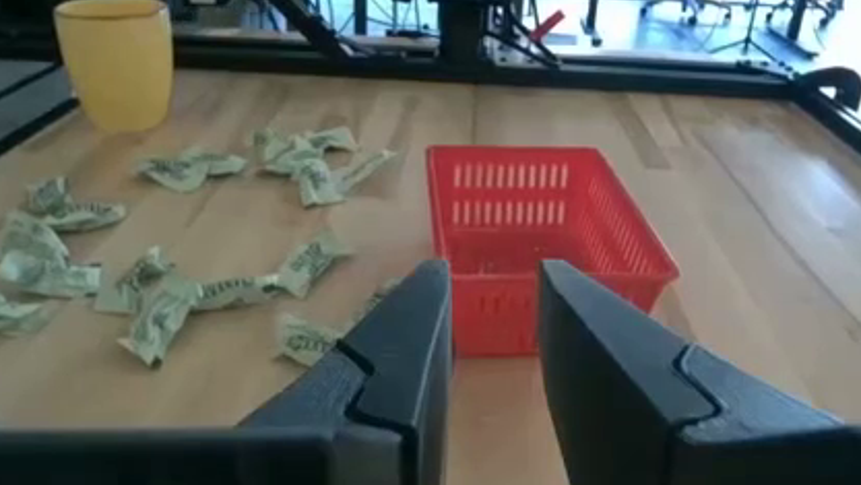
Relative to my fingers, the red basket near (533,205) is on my right.
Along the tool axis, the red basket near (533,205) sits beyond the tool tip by 312 millimetres.
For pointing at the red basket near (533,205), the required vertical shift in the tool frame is down.
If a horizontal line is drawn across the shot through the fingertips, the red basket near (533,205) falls above it.
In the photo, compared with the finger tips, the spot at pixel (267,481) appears lower.
